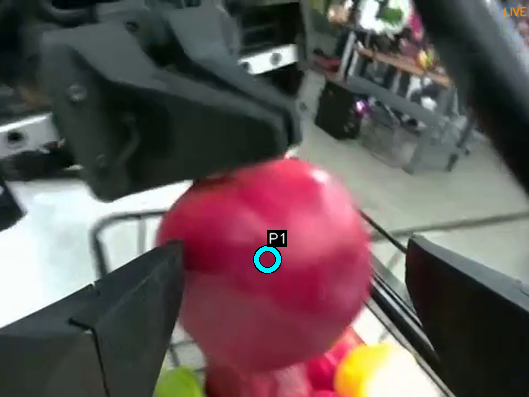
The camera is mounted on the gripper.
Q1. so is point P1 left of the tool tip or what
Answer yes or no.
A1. yes

